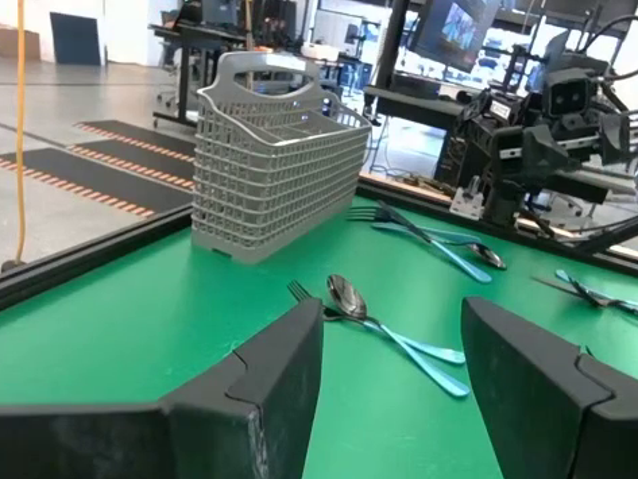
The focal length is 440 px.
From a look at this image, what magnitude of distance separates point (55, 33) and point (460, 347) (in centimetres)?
669.2

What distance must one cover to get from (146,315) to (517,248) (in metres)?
0.542

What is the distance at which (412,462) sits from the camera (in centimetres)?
27.3

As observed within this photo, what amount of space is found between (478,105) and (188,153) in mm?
3254

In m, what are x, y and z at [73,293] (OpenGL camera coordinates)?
(-0.203, -0.045, -0.380)

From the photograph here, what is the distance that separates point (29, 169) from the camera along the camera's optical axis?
2.824 meters

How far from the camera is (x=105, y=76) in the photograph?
18.423 ft

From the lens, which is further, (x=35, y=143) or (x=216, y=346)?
(x=35, y=143)

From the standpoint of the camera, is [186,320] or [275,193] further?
[275,193]

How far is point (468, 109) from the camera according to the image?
857 millimetres

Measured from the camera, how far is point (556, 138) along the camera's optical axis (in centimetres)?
51.7

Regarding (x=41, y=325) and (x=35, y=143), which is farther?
(x=35, y=143)

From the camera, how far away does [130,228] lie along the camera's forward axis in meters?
0.471

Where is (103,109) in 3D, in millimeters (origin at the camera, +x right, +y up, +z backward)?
(-2111, 1274, -4485)

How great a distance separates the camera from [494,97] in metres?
0.772

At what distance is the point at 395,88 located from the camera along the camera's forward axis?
4.325 feet

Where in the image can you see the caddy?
(274, 139)

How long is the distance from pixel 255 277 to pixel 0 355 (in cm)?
21.3
